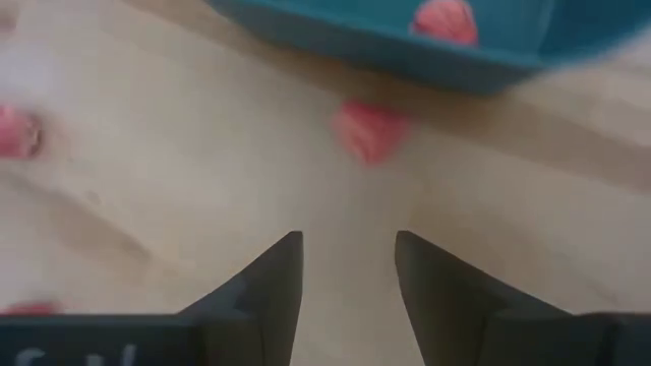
Q1. To put the pink berry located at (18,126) dead centre, is aiming the camera a bit more to the left the correct fix?
[A] no [B] yes
A1. B

Q2. Someone named the side of the pink wrinkled fruit located at (369,125) that the pink berry is on and got it right. Which side did they name, right or left?
[A] right [B] left
A2. B

